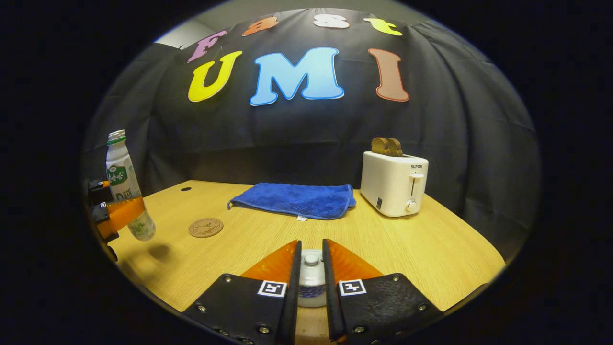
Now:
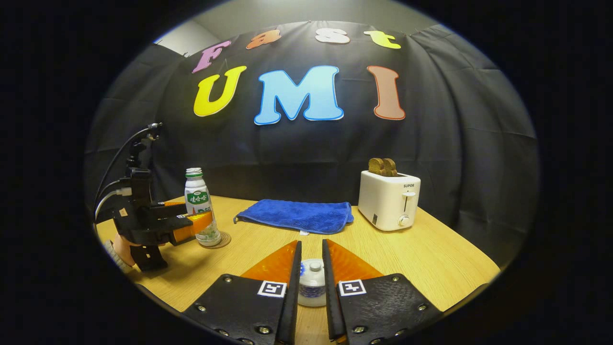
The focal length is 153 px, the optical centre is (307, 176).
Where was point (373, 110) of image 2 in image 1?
[375, 90]
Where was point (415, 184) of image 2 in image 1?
[423, 166]
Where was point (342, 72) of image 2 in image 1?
[342, 53]
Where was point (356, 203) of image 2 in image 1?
[358, 186]
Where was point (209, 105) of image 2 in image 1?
[203, 90]
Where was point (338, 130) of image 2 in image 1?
[338, 109]
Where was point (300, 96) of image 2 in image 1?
[298, 76]
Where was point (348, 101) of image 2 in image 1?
[349, 81]
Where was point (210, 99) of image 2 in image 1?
[205, 85]
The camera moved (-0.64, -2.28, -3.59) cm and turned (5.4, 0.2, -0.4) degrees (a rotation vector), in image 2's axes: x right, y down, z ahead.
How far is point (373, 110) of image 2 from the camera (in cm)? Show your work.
Match in image 1: (375, 90)
Lens distortion: too large to triangulate
Estimated depth: about 54.7 cm
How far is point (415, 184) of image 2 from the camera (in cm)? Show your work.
Match in image 1: (423, 166)
Lens distortion: too large to triangulate
Estimated depth: about 33.4 cm
